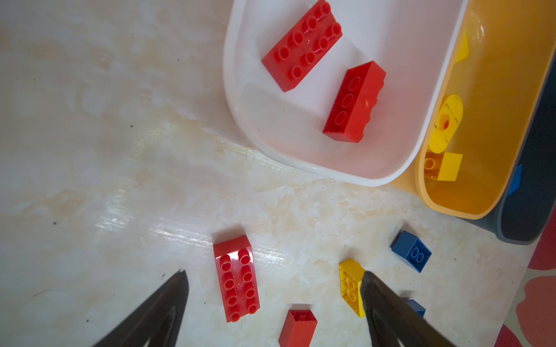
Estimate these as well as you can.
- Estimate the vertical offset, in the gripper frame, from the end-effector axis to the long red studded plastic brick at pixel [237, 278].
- down by 0.070 m
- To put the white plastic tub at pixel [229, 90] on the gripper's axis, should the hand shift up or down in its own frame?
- up
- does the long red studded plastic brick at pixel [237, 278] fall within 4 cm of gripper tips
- nope
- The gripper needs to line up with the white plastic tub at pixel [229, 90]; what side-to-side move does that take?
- left by 0.021 m
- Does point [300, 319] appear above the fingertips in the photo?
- nope
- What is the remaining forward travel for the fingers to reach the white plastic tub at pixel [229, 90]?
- roughly 0.044 m
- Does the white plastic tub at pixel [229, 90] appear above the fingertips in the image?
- yep
